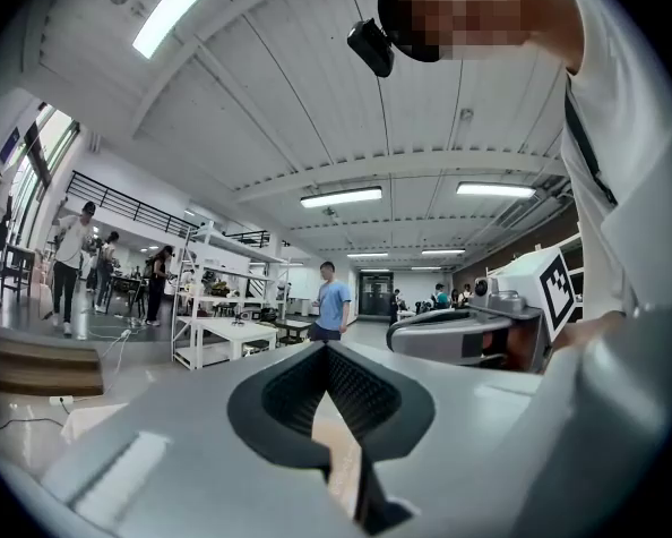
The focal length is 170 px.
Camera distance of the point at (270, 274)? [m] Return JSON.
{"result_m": 3.602}
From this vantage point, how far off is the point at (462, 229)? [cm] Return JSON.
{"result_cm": 367.4}
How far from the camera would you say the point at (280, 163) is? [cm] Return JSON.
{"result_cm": 202.7}
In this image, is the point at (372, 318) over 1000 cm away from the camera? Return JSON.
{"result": false}
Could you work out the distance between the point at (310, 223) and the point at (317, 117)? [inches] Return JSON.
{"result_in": 104.6}
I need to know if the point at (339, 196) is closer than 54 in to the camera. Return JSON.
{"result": false}
